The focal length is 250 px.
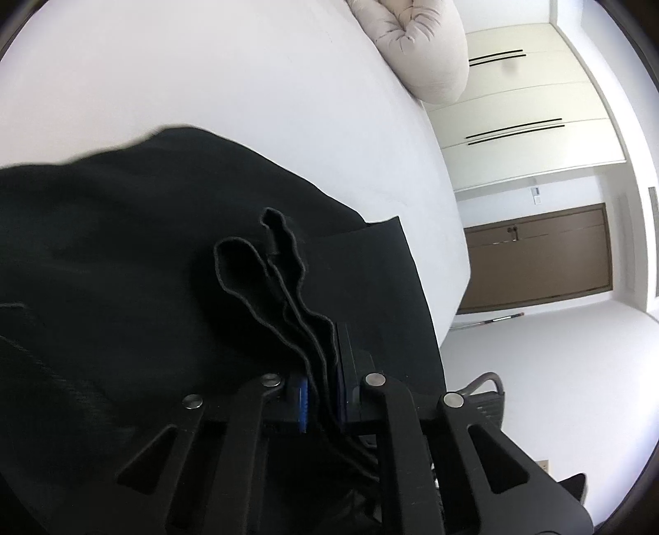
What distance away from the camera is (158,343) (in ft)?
0.28

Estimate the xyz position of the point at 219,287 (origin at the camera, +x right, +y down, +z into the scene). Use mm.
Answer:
(-48, 8, 110)

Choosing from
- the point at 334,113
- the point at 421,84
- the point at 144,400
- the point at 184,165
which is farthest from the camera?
the point at 421,84

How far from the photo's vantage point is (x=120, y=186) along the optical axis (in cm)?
7.9

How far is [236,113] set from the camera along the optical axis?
147mm

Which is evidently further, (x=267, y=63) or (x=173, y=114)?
(x=267, y=63)

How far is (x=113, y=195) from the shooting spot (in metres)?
0.07

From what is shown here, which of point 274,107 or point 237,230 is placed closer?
point 237,230

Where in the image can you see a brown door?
(536, 255)

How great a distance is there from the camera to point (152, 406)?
7.5 cm

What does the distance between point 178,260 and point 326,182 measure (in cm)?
14.8

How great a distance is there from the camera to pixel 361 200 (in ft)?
0.84

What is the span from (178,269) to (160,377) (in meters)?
0.05

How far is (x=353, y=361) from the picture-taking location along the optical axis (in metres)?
0.09

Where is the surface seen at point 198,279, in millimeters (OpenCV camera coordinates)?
(-56, 4, 105)

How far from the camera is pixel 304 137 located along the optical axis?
20.1cm

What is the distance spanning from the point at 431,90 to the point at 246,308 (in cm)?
98.4

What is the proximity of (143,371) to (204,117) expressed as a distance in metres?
0.14
